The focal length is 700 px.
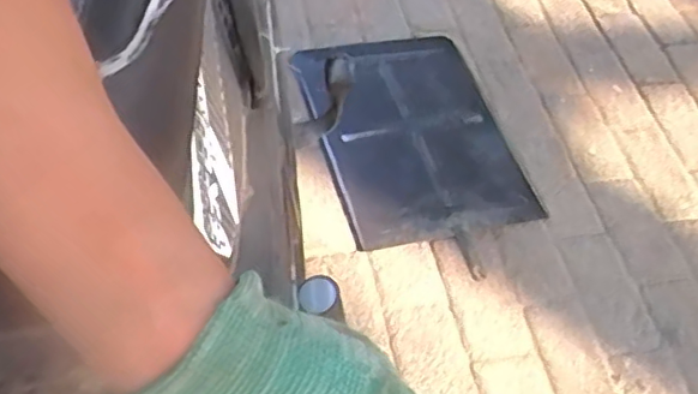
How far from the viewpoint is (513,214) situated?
1.102 meters

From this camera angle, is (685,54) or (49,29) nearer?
(49,29)

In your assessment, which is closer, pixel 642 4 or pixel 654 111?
pixel 654 111

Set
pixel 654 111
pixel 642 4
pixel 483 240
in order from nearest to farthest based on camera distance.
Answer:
pixel 483 240 < pixel 654 111 < pixel 642 4

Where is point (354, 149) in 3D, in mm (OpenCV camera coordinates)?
(9, -77, 1132)

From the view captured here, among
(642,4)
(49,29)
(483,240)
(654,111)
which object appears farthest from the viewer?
(642,4)

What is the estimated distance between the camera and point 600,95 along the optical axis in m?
1.260

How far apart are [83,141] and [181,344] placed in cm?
8.2

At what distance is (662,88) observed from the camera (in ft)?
4.134

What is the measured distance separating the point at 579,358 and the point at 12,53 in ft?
2.879

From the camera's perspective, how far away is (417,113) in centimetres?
121.3

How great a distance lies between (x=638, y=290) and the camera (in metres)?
1.040

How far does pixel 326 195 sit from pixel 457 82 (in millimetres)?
355

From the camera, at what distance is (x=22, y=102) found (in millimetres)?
245

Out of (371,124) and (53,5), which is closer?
(53,5)

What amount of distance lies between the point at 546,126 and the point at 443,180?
9.28 inches

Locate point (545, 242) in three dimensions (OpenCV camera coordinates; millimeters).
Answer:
(303, 69, 1085)

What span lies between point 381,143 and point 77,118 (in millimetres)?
910

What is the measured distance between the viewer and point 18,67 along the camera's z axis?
249 mm

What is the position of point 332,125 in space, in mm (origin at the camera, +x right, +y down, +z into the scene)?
(-20, -88, 860)

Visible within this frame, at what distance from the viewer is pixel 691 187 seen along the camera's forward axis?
1.135m

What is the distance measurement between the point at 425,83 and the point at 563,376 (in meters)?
0.575

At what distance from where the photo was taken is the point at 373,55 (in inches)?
50.78
